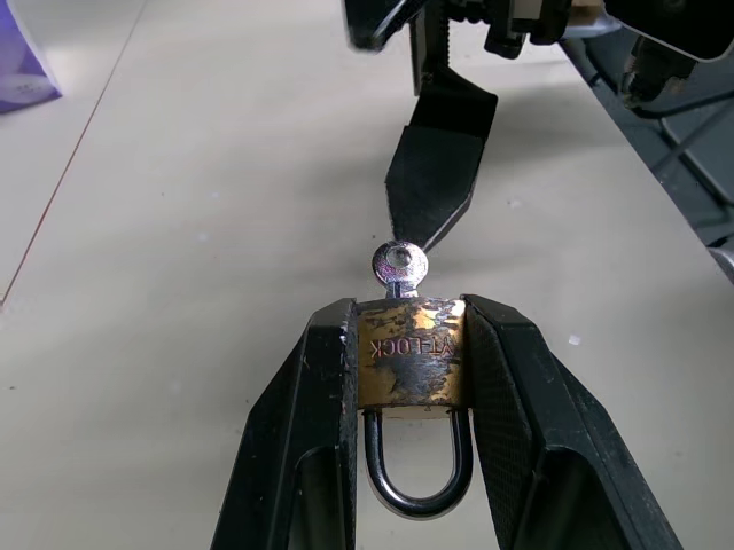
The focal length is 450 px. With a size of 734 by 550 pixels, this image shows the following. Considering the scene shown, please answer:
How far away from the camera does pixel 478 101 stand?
0.154 metres

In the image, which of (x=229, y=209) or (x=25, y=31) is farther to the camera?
(x=25, y=31)

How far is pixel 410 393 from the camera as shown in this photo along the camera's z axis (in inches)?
3.31

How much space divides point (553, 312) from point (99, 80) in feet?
1.286

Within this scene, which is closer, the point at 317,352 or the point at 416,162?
the point at 317,352

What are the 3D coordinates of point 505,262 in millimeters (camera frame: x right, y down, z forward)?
(74, -8, 242)

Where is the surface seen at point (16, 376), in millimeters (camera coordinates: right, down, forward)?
(-164, 46, 207)

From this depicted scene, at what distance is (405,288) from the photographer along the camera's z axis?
10.2 centimetres

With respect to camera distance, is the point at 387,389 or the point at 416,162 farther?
the point at 416,162

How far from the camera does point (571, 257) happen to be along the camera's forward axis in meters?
0.245

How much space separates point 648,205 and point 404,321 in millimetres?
253

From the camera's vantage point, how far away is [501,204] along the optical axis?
269 millimetres

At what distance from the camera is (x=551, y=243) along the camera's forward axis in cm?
25.1

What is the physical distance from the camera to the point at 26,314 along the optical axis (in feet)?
0.753

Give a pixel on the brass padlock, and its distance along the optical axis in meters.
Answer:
(412, 366), 0.086 meters

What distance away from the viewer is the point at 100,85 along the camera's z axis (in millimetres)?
365

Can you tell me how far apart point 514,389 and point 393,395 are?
0.086ft

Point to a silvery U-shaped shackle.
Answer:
[420, 477]

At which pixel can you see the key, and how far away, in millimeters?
(400, 265), 104 millimeters

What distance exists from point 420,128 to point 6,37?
33.5 centimetres
